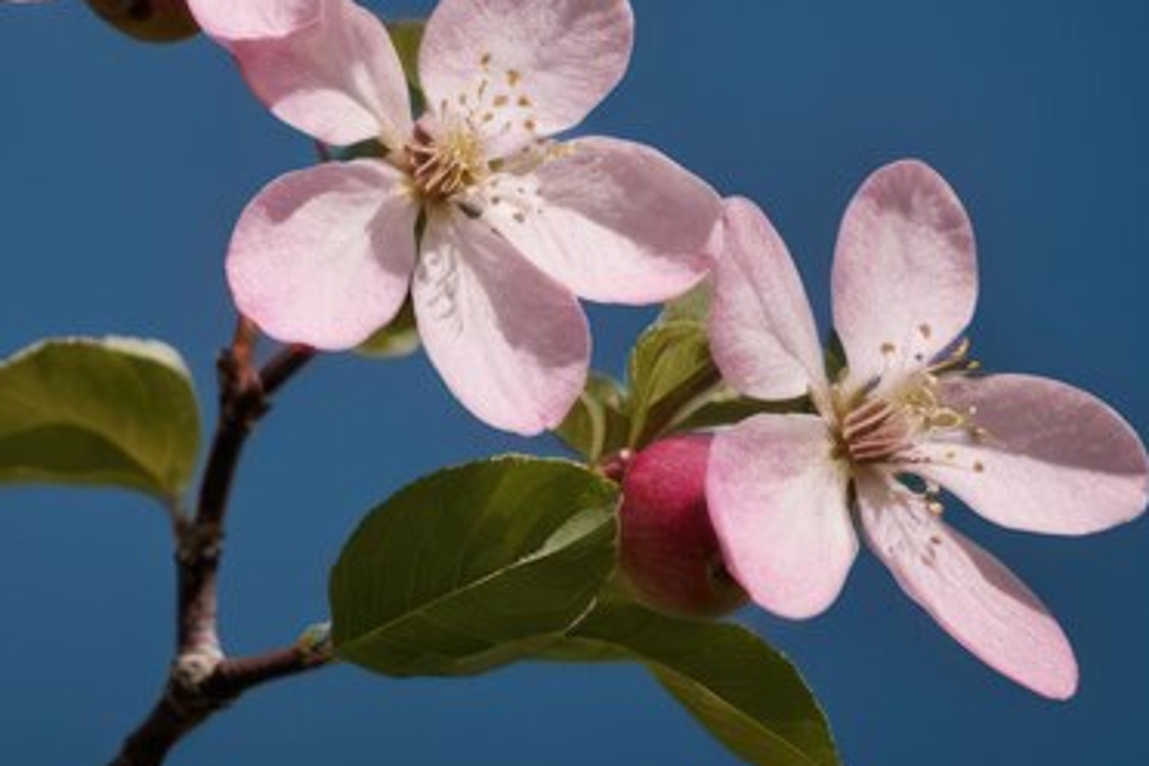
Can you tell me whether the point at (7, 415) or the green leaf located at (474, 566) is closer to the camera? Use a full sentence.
In this photo, of the point at (7, 415) and the green leaf located at (474, 566), the one closer to the camera is the green leaf located at (474, 566).
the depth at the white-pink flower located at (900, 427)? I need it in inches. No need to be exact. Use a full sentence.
The range from the camera to the white-pink flower located at (900, 427) is 9 in.
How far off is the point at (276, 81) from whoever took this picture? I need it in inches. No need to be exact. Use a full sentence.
In camera coordinates, the point at (276, 81) has a depth of 9 in.
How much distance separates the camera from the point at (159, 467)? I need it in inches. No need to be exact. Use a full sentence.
The point at (159, 467) has a depth from the camera of 10 in.
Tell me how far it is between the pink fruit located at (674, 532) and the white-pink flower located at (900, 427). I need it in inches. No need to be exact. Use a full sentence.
distance from the pink fruit located at (674, 532) to the white-pink flower located at (900, 427) is roughly 1 in
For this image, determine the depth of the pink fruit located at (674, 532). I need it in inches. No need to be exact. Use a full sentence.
The range from the camera to the pink fruit located at (674, 532) is 8 in.
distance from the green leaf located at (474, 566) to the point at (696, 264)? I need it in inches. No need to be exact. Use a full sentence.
A straight line from the green leaf located at (474, 566) to the point at (696, 264) would be 1 in long.
